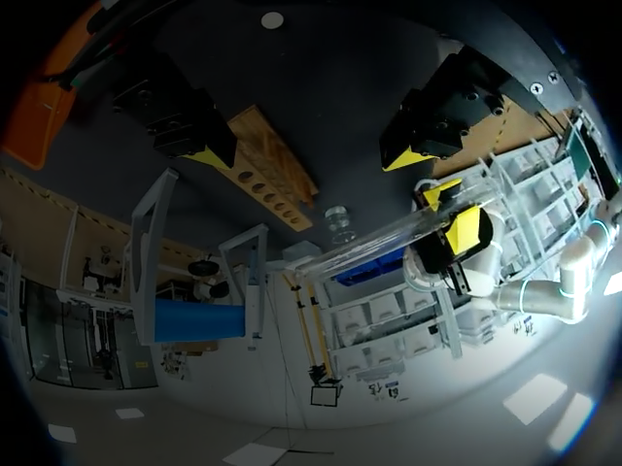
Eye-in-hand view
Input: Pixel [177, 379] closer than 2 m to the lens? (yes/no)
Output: No.
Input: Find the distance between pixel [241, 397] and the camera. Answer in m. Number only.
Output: 2.47
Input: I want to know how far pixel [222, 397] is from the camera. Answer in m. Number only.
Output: 2.60
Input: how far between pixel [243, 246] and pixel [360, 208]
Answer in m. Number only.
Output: 0.37
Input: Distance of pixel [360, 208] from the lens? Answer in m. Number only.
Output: 0.57
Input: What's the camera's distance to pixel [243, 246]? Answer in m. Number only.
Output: 0.61
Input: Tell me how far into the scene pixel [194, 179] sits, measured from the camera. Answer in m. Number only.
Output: 0.32
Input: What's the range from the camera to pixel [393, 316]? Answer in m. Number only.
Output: 1.55
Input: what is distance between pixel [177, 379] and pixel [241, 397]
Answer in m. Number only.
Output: 2.06
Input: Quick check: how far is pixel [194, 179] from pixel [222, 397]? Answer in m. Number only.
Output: 3.93
